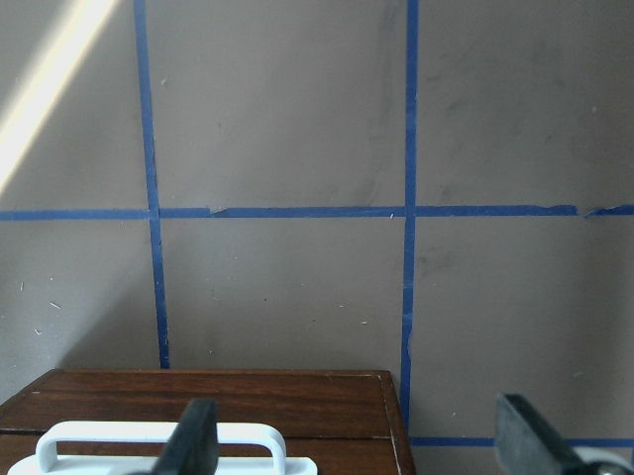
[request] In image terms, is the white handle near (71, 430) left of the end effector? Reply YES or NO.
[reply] YES
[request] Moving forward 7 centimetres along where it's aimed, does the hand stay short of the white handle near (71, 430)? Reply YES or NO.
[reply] YES
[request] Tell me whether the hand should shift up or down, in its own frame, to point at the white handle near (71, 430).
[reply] down
